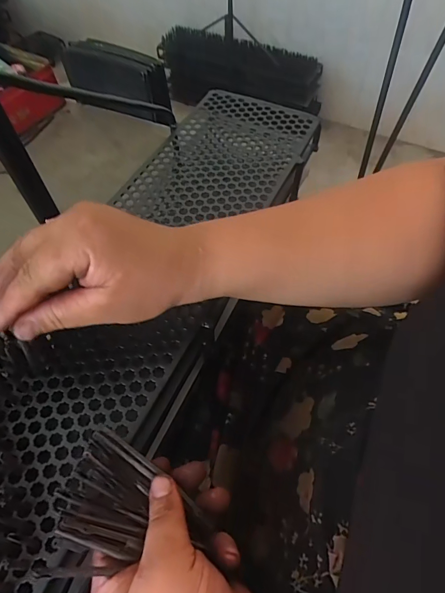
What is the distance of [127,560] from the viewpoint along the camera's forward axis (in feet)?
0.698

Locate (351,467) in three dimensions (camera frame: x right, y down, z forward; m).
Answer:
(0.084, 0.111, 0.250)

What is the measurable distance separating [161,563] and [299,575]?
0.095 metres

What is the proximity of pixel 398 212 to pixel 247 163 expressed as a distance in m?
0.180

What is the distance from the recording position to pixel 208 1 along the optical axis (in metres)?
1.121

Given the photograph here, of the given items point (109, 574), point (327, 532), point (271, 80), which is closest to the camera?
point (109, 574)

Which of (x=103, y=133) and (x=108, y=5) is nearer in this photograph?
(x=103, y=133)

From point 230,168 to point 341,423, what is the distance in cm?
26.6

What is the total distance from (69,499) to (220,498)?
3.66 inches

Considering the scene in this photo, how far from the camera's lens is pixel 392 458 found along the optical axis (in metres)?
0.235

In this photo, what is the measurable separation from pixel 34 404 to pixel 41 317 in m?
0.075

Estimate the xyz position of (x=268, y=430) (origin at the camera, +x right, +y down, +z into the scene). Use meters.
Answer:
(0.040, 0.118, 0.336)

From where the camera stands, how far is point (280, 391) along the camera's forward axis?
1.216 feet

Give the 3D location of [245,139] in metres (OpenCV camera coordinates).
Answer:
(0.025, -0.172, 0.418)

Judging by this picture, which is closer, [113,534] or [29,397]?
[113,534]

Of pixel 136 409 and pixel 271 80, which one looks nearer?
pixel 136 409

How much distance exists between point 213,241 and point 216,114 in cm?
25.7

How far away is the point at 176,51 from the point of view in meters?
1.256

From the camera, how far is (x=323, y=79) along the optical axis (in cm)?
129.2

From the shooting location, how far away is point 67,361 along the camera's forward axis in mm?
284

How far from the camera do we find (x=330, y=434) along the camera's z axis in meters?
0.275

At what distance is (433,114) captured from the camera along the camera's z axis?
1.196m

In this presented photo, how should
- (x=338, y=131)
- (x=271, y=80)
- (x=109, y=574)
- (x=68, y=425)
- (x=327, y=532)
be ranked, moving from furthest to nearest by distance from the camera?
1. (x=338, y=131)
2. (x=271, y=80)
3. (x=68, y=425)
4. (x=327, y=532)
5. (x=109, y=574)
